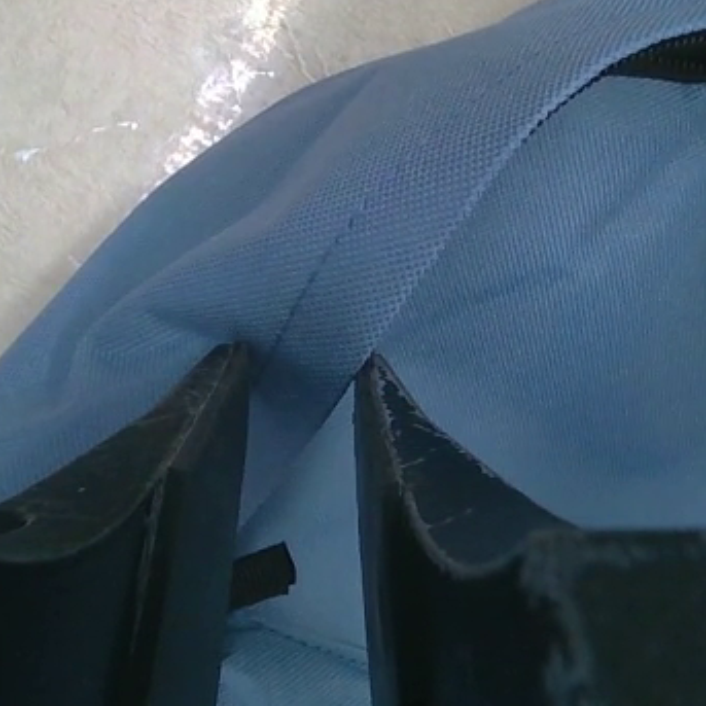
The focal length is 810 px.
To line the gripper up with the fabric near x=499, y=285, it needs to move 0.044 m to the right.
